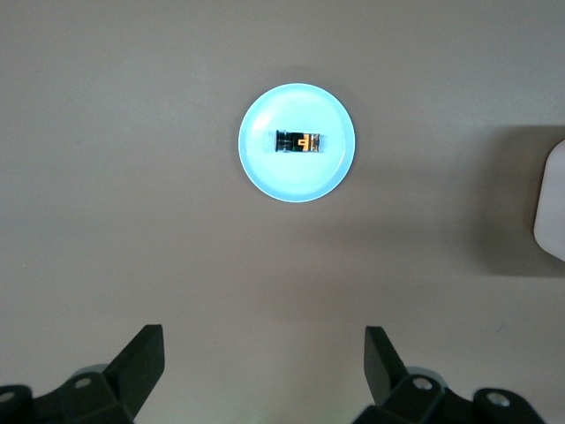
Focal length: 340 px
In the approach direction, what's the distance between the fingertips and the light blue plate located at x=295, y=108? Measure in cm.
39.6
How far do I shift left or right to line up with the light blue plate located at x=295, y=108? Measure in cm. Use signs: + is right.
2.5
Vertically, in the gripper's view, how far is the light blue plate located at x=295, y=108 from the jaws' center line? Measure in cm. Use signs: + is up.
19.9
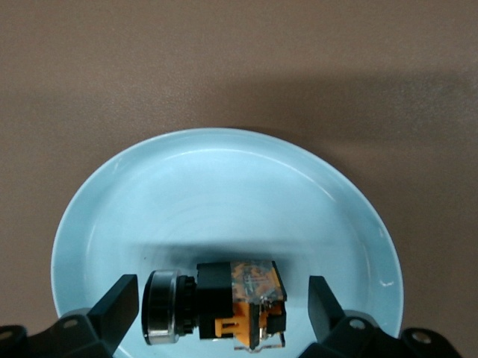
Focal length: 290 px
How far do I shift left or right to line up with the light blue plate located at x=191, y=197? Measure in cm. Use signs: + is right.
-1.6
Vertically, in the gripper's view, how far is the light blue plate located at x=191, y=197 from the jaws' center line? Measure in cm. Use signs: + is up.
5.5
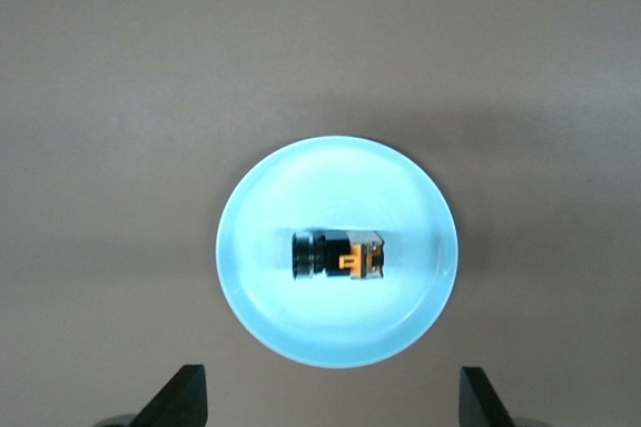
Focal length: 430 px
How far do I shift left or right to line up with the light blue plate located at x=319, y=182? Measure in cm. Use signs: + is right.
-2.0
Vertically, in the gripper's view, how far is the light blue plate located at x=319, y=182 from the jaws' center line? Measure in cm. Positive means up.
8.1
